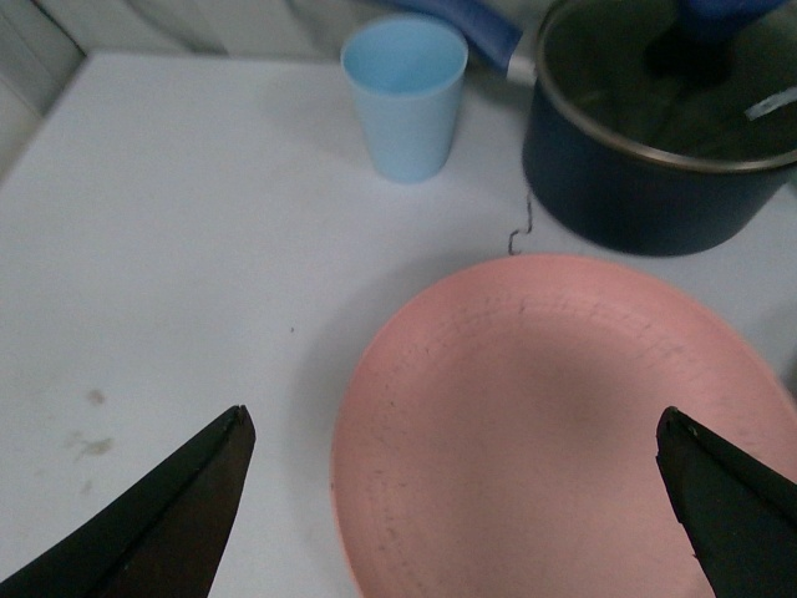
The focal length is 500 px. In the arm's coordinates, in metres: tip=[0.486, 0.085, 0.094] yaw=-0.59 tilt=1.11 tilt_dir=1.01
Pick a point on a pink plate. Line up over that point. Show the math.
Pink plate: at (496, 472)
Going straight down, the gripper lands at: (426, 538)
Offset right in the image: about 0.036 m
Offset up in the image: about 0.031 m
Image right, in the arm's axes = (cos(yaw), sin(yaw)) = (cos(-0.59), sin(-0.59)) = (0.831, -0.556)
Image up, in the arm's axes = (-sin(yaw), cos(yaw)) = (0.556, 0.831)
Move = offset right * image right + offset up * image up = 0.036 * (0.831, -0.556) + 0.031 * (0.556, 0.831) = (0.047, 0.006) m
New position = tip + move = (0.486, 0.085) + (0.047, 0.006) = (0.533, 0.091) m
Length of the move = sqrt(0.047^2 + 0.006^2) = 0.047 m
Already lined up (within 0.02 m)? 0.047 >= 0.02, so no
